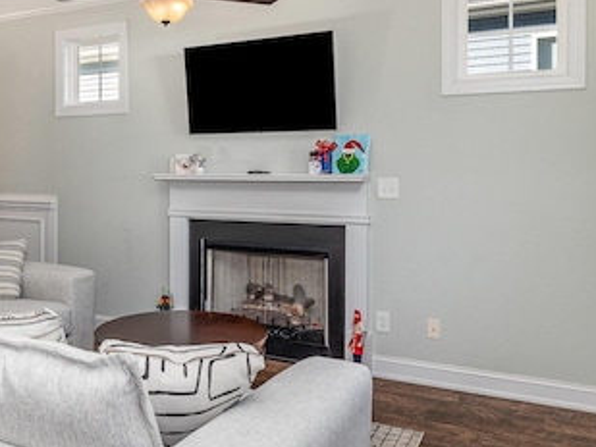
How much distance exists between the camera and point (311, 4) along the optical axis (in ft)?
13.5

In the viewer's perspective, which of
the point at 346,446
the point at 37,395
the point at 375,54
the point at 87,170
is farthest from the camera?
the point at 87,170

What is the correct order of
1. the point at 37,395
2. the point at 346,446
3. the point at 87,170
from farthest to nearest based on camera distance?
the point at 87,170, the point at 346,446, the point at 37,395

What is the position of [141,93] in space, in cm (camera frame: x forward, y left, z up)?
(461, 118, 98)

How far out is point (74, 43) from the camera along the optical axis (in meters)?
4.89

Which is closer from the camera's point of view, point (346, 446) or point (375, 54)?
point (346, 446)

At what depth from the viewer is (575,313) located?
12.5 feet

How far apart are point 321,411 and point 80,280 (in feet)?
8.54

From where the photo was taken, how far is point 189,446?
1.39 metres

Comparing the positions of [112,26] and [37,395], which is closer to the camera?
[37,395]

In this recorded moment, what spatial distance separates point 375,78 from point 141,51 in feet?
5.81

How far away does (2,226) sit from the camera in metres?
5.23

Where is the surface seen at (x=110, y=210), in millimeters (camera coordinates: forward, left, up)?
(4808, 1466, 95)

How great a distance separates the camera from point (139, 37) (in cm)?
456

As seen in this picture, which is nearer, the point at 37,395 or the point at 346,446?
the point at 37,395

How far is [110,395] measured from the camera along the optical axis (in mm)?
1292

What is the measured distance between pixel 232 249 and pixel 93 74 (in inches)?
73.3

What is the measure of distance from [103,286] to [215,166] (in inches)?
54.1

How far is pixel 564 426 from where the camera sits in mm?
3585

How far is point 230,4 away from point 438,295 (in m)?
2.32

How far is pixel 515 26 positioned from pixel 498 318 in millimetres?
1673

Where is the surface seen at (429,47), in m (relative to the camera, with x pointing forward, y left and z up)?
(3.90, -0.76, 1.06)

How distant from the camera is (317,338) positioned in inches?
170
